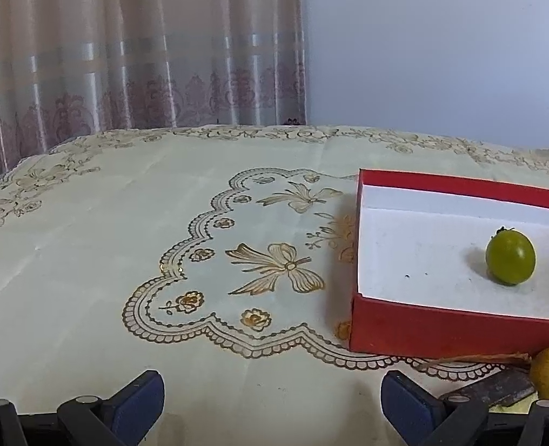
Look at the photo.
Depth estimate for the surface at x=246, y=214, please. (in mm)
Approximately 344 millimetres.

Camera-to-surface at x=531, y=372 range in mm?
It's roughly 155 millimetres from the lens.

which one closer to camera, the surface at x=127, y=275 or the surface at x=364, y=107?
The surface at x=127, y=275 sits closer.

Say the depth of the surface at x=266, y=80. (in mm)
1274 millimetres, roughly.

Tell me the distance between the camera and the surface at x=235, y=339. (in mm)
Roughly 204 millimetres from the viewpoint.

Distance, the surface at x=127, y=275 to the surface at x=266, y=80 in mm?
It's about 1131 millimetres.

